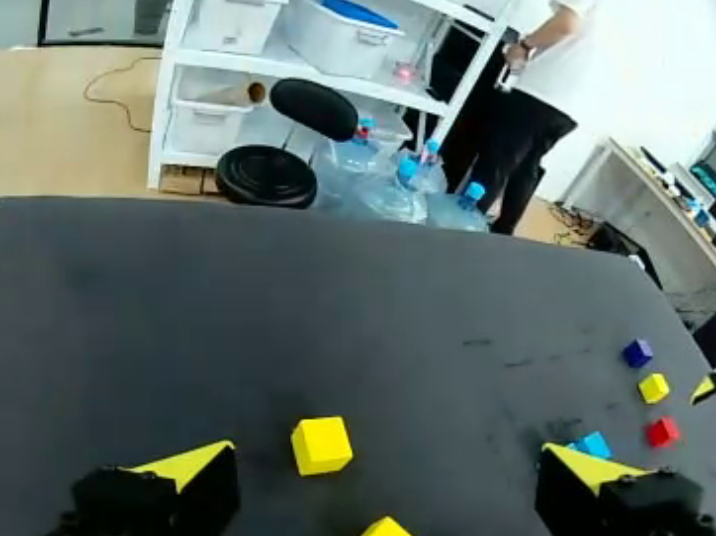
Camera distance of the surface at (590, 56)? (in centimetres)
128.9cm
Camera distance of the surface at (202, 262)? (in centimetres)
35.9cm
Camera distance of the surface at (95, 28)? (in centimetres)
239.6cm
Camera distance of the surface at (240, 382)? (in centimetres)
29.1cm
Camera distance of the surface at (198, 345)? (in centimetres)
29.9cm
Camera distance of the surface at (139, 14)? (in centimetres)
244.6cm
